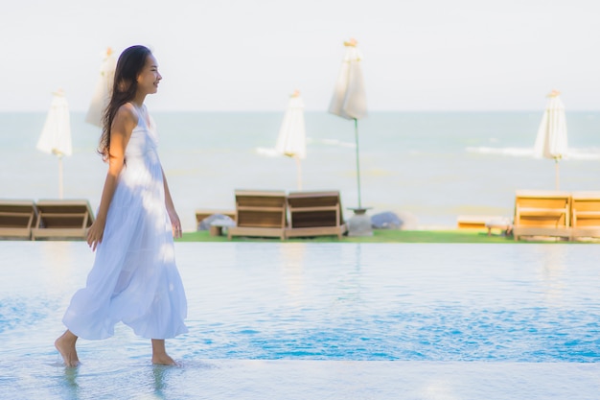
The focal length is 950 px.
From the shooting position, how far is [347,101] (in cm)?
1279

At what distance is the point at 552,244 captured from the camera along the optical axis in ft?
35.1

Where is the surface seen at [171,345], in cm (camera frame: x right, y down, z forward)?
(-71, 80, 521)

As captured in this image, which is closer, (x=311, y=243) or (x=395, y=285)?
(x=395, y=285)

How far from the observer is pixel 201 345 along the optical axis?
523 cm

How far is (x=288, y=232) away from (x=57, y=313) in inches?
214

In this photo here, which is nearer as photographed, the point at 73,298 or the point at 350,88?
the point at 73,298

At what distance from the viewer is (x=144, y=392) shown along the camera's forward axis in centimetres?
362

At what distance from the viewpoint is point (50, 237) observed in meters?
11.4

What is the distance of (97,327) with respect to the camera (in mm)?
4004

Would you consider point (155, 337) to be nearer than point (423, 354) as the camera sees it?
Yes

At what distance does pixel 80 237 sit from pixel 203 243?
5.28 feet

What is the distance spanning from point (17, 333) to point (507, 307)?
3.23 metres

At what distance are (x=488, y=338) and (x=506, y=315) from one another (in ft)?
2.58

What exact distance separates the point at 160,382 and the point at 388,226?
398 inches

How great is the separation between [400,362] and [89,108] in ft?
31.2

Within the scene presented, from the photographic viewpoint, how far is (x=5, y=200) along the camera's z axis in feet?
37.8

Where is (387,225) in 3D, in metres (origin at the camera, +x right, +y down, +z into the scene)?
(1.28, 0.38, 13.78)

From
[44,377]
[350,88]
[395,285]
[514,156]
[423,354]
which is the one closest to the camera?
[44,377]

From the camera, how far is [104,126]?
13.3ft

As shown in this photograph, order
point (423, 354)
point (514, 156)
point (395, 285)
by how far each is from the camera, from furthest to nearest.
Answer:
point (514, 156), point (395, 285), point (423, 354)

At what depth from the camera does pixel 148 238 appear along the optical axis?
4.02 m

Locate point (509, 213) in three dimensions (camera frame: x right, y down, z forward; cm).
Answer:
(611, 39, 2762)
